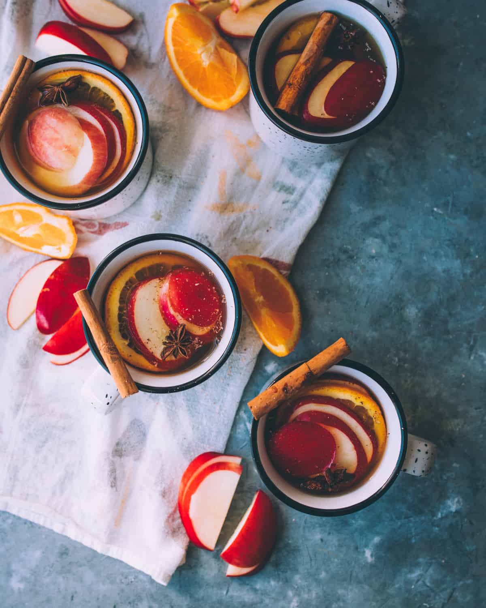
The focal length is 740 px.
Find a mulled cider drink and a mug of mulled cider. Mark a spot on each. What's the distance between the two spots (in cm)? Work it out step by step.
Mulled cider drink: pixel (75, 133), depth ~ 41.5 cm
Mug of mulled cider: pixel (336, 443), depth ~ 42.6 cm
Offset across the image ~ 23.0 cm
Depth offset = 42.6 - 41.5 = 1.1 cm
Distance = sqrt(offset across the image**2 + depth offset**2) = sqrt(23.0**2 + 1.1**2) = 23.0 cm
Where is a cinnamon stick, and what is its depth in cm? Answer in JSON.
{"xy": [105, 344], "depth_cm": 39.4}
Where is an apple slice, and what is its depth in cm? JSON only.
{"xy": [209, 502], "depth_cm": 45.9}
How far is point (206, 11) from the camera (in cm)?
45.3
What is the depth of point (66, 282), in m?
0.461
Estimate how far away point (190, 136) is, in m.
0.466
